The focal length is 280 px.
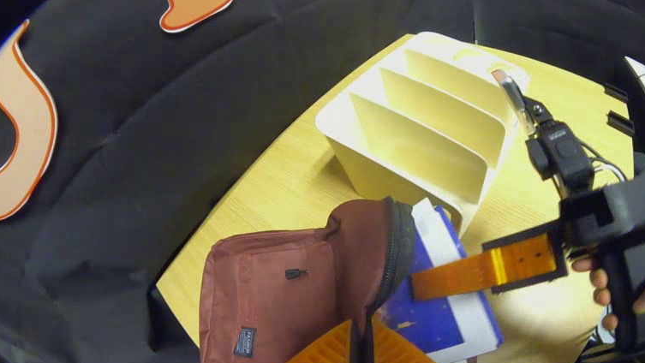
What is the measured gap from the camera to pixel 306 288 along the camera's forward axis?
0.32 meters

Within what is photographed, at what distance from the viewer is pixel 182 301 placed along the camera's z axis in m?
0.47

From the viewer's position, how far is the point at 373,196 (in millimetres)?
468

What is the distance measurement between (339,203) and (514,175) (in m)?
0.34

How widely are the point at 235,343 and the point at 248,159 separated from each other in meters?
0.43

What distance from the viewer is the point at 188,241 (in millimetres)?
551

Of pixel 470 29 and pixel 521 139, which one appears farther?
pixel 470 29

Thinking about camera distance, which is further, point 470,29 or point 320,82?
point 470,29

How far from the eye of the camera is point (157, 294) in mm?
505

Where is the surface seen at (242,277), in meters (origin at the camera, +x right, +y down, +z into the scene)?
(-0.115, 0.149, 0.352)

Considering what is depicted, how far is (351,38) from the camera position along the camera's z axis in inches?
23.34

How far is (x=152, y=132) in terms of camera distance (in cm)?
38.2

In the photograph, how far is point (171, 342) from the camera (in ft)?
1.41

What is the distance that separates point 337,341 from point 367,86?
430 mm

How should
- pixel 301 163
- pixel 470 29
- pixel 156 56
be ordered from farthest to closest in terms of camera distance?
pixel 470 29 > pixel 301 163 > pixel 156 56

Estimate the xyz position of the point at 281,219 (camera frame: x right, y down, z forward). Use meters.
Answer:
(-0.079, 0.081, 0.515)

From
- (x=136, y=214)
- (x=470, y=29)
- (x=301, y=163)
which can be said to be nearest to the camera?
(x=136, y=214)

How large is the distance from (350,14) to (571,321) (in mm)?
802

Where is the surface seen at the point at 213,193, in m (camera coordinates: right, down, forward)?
(-0.237, 0.022, 0.564)

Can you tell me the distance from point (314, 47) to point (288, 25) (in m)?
0.10

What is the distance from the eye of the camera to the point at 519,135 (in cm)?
46.3

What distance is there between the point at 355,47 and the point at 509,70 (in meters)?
0.39

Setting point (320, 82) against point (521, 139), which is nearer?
point (521, 139)
